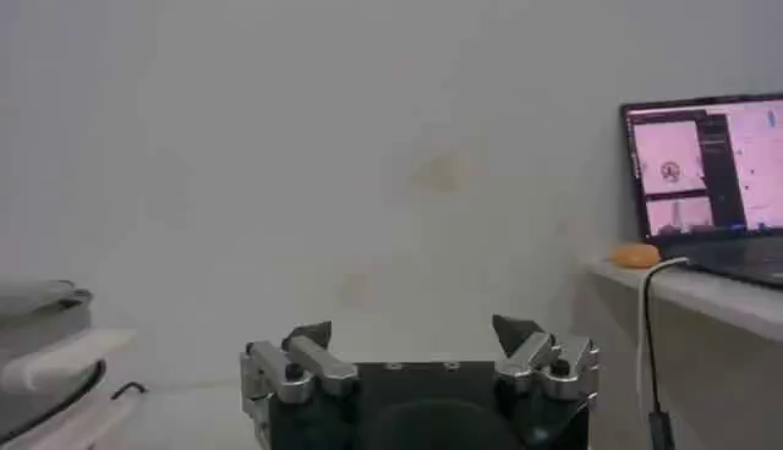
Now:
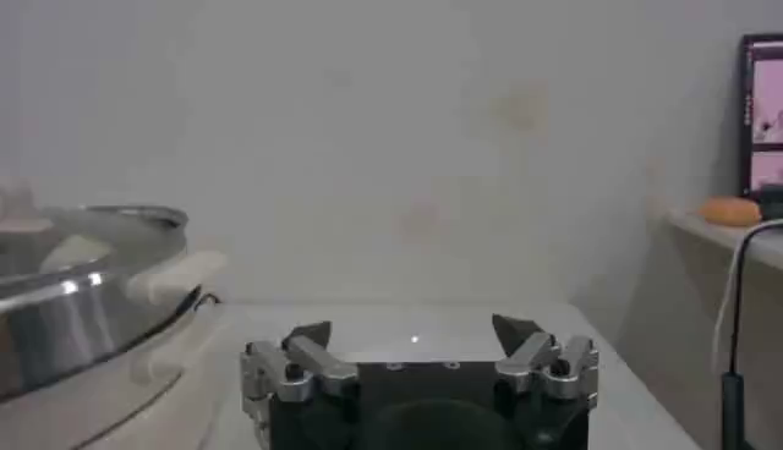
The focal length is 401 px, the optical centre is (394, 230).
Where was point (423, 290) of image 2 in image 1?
[363, 357]
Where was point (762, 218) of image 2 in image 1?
[662, 259]
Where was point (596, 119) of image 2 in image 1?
[509, 180]
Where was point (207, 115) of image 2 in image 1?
[135, 195]
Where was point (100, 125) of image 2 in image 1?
[19, 210]
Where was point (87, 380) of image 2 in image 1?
out of view
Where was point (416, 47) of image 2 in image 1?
[339, 124]
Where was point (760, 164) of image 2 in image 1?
[655, 212]
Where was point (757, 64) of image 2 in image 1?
[636, 127]
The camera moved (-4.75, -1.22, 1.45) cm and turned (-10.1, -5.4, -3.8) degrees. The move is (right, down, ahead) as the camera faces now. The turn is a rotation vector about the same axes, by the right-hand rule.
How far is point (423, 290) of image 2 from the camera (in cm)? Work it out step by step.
Same point in image 1: (363, 357)
Lens distortion: small
Without the rotation = (363, 357) rotated by (10.1, 5.4, 3.8) degrees = (396, 281)
Shift in x = 396 - 423 = -27 px
Pixels from centre = 396 - 394 = 2 px
Depth = (focal length × move right - pixels from centre × move ahead) / shift = (401 × (-4.75) - 2 × 1.45) / (-27) = (-1904.75 - 2.9) / (-27) = -1907.65 / (-27) = 70.7 cm
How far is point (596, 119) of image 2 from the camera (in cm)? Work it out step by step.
Same point in image 1: (509, 180)
Lens distortion: small
Without the rotation = (509, 180) rotated by (10.1, 5.4, 3.8) degrees = (562, 113)
Shift in x = 562 - 596 = -34 px
Pixels from centre = 562 - 394 = 168 px
Depth = (focal length × move right - pixels from centre × move ahead) / shift = (401 × (-4.75) - 168 × 1.45) / (-34) = (-1904.75 - 243.6) / (-34) = -2148.35 / (-34) = 63.2 cm
